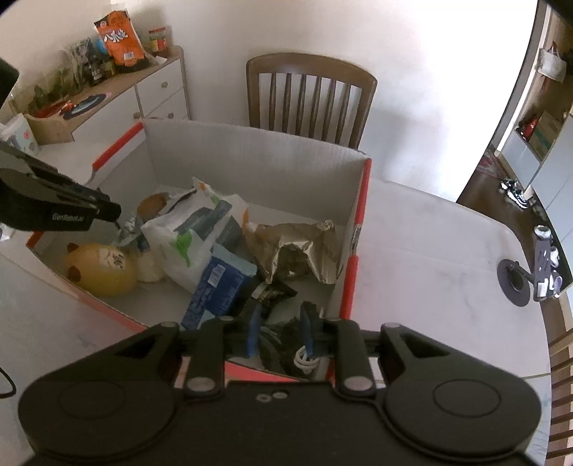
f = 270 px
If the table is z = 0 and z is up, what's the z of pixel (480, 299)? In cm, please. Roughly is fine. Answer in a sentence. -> Its height is 0 cm.
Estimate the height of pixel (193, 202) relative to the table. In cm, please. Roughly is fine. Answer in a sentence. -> Its height is 6 cm.
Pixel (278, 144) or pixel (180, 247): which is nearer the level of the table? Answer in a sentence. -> Pixel (180, 247) is lower.
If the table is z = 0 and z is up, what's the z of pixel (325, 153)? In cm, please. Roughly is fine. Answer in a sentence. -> It's 10 cm up.
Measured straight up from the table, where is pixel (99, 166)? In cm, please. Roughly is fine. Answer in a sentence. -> Its height is 10 cm.
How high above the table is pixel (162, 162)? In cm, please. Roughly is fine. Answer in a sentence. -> Its height is 5 cm.
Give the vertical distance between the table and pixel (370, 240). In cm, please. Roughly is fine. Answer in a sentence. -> It's 0 cm up.
